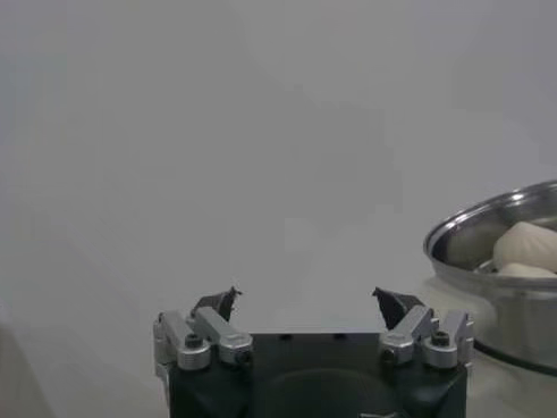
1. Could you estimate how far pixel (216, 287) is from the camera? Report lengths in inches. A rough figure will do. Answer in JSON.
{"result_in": 26}
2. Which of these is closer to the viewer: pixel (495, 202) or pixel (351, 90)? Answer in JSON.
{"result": "pixel (495, 202)"}
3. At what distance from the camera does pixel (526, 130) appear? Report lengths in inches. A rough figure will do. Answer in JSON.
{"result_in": 24}
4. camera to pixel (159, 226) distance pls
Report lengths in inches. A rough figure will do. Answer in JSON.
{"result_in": 25}
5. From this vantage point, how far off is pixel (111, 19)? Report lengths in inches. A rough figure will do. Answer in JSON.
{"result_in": 23}
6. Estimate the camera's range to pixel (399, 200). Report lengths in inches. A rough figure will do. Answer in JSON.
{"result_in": 25}
